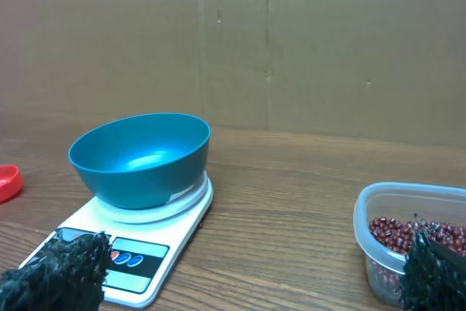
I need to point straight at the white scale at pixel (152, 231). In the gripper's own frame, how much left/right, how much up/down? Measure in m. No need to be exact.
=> The gripper should go 0.12 metres left and 0.17 metres down.
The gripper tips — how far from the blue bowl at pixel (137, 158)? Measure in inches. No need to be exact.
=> It's 16 inches.
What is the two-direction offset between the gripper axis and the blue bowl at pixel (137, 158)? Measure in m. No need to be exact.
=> To line the gripper up with the blue bowl at pixel (137, 158) in its own frame, it should move 0.18 metres left and 0.14 metres down.
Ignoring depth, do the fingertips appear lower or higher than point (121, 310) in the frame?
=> In the frame, the fingertips appear higher than point (121, 310).
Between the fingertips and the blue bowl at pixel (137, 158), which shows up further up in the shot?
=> In the shot, the blue bowl at pixel (137, 158) appears further up.
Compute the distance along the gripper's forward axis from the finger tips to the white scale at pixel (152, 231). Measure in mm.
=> Approximately 197 millimetres.
